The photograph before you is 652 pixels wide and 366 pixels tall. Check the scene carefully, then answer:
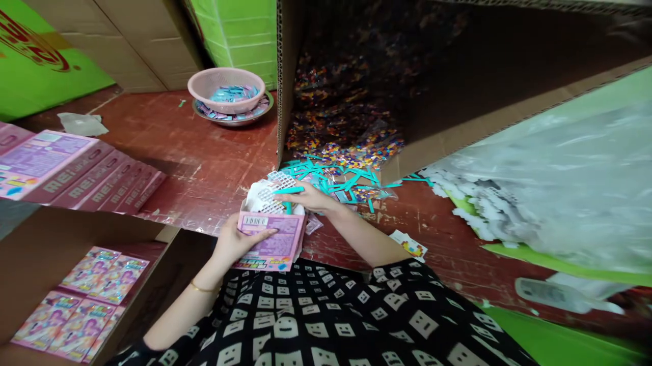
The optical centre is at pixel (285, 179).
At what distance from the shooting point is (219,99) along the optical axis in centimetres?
60.4

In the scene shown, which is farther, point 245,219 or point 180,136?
point 180,136

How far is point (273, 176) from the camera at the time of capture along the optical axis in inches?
11.82

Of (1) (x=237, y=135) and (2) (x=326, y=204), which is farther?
(1) (x=237, y=135)

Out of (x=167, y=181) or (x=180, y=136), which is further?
(x=180, y=136)

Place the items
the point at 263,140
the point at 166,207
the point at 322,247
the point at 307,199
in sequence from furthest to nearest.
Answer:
the point at 263,140
the point at 166,207
the point at 322,247
the point at 307,199

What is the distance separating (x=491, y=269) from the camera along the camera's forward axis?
41.2 centimetres

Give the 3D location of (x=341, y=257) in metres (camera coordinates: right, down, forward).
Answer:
(0.145, 0.269, 0.413)

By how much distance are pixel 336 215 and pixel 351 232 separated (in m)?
0.051

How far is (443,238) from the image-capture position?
45.1 centimetres

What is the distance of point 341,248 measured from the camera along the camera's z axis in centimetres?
42.6

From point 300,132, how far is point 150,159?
54.8cm

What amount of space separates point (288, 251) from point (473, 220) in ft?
1.751

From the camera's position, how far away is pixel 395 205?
49.5 centimetres

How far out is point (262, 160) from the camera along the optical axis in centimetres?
56.3

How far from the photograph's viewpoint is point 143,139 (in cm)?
61.0

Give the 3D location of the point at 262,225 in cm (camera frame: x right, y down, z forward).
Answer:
(-4.6, 11.9, 31.2)

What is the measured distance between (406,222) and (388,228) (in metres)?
0.066

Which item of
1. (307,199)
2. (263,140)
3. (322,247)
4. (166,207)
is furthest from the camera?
(263,140)

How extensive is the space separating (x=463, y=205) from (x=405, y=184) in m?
0.163

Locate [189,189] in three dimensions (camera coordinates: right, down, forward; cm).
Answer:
(-30.4, 3.7, 50.4)

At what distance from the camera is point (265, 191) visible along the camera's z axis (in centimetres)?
30.5

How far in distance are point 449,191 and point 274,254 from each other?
58.4 cm
